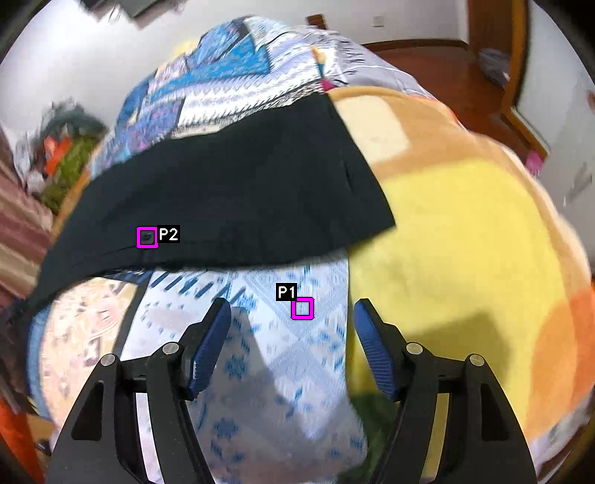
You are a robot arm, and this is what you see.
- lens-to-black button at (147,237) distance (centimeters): 14.2
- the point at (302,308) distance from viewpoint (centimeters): 12.9
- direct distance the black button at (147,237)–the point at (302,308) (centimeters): 11.7
